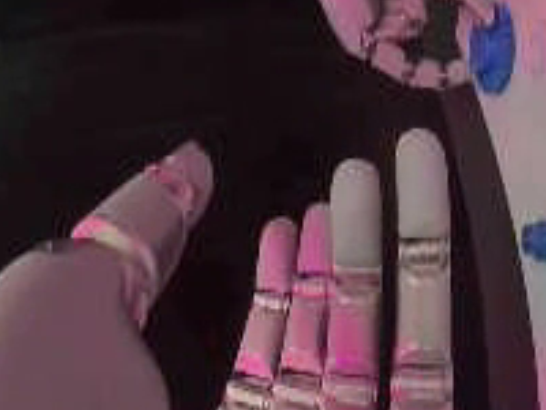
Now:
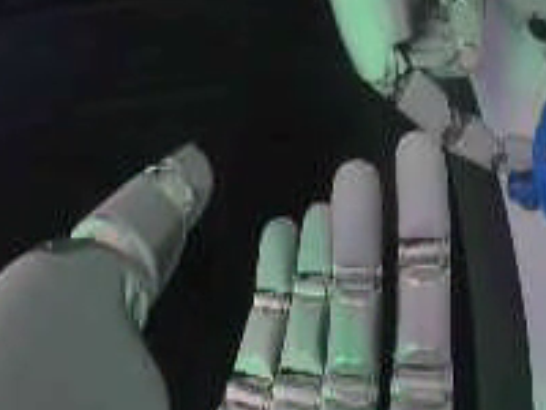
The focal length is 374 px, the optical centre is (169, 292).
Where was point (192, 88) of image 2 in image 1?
[206, 116]
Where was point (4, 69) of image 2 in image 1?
[19, 91]
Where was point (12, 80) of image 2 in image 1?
[27, 102]
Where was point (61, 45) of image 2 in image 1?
[76, 68]
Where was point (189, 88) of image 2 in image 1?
[203, 116]
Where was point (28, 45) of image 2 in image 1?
[43, 67]
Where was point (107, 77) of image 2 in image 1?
[122, 103]
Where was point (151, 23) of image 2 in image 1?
[165, 49]
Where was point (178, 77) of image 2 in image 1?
[192, 105]
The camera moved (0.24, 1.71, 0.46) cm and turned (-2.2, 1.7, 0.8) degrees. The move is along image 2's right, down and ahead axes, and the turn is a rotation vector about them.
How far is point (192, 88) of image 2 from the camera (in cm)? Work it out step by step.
In image 1: (206, 116)
Lens distortion: too large to triangulate
Depth by eye ≈ 79.0 cm
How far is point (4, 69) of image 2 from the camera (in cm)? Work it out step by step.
In image 1: (19, 91)
Lens distortion: too large to triangulate
Depth by eye ≈ 108.5 cm
